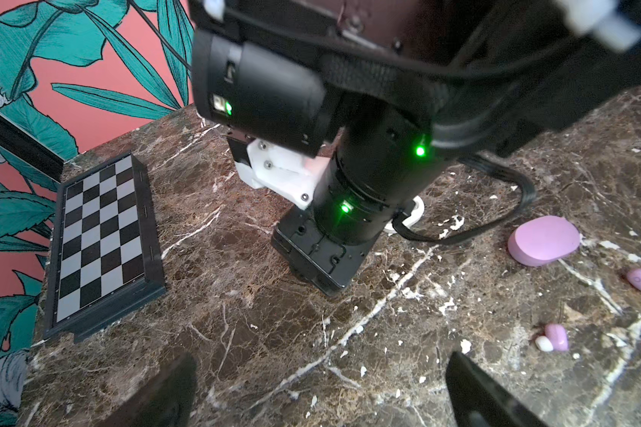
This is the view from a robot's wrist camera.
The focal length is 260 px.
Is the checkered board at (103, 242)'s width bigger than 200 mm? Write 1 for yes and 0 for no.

0

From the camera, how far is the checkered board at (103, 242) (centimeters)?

34.4

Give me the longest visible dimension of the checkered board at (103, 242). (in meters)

0.245

